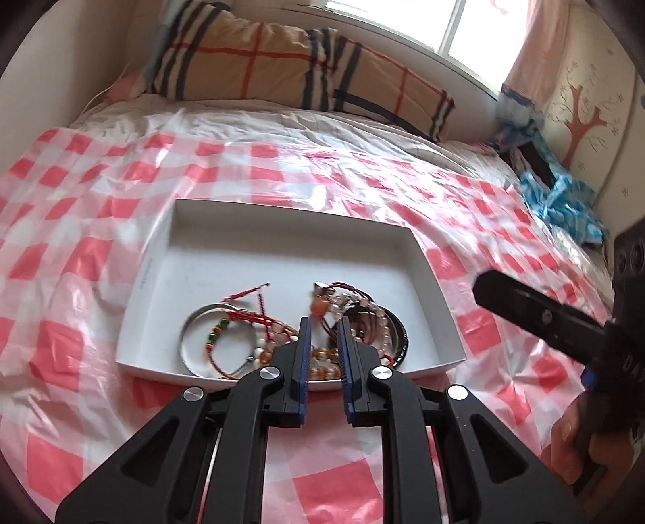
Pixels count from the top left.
The range from the camera to the spot at pixel [263, 157] is 453 millimeters.
Relative to the camera, the spot at pixel [185, 392] sits at a depth of 65 millimeters.
From the viewpoint of this photo, the spot at pixel [446, 155] is 734 millimeters away.
Seen from the camera, the spot at pixel [530, 269] lies at a depth of 399 millimeters.
Looking at the spot at pixel [128, 293] and the spot at pixel [396, 244], what sits nearer the lens is the spot at pixel [128, 293].
The spot at pixel [446, 155] and the spot at pixel [128, 293] sit about 922 millimeters from each other.
